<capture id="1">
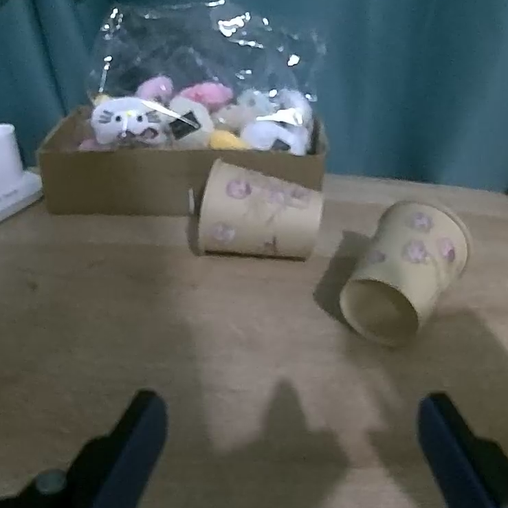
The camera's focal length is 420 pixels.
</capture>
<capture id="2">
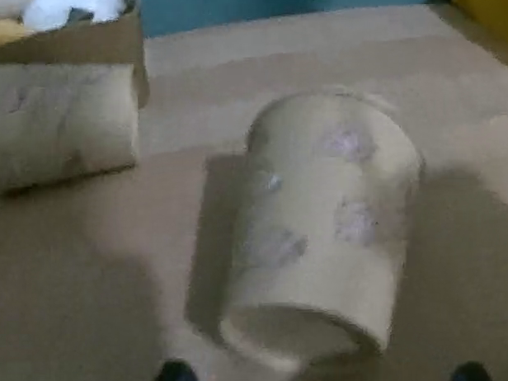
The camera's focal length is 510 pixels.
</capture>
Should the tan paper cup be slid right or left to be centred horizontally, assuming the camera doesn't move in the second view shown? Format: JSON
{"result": "left"}
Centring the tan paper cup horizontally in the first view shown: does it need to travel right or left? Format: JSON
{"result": "left"}
